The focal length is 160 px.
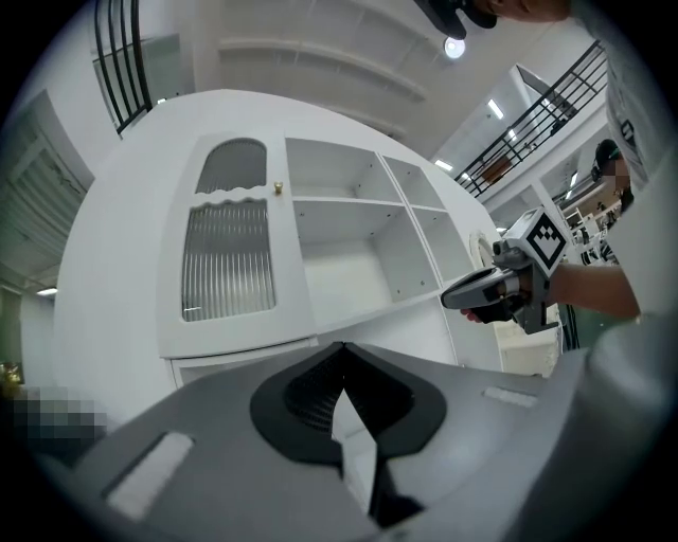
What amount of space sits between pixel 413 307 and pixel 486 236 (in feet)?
4.080

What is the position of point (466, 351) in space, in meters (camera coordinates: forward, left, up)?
(0.619, -0.620, -0.410)

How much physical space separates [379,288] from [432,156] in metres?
5.464

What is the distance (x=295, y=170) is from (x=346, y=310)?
0.602 m

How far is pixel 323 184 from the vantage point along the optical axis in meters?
0.709

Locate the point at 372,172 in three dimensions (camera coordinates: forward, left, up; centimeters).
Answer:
(64.1, -13.8, 43.5)

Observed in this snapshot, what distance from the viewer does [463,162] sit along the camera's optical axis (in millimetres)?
3911

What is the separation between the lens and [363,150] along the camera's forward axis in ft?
1.891

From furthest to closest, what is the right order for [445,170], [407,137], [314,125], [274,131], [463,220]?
[445,170] → [407,137] → [463,220] → [314,125] → [274,131]

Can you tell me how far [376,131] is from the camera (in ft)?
4.215

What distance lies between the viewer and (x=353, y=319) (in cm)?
31.4

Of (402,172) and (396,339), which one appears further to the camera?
(402,172)

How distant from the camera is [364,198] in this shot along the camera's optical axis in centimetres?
73.0

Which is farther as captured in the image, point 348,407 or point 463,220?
point 463,220

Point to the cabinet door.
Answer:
[228,259]

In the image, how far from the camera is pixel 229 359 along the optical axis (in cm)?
22.1

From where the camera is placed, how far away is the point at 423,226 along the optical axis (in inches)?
27.48

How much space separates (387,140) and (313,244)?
4.799ft
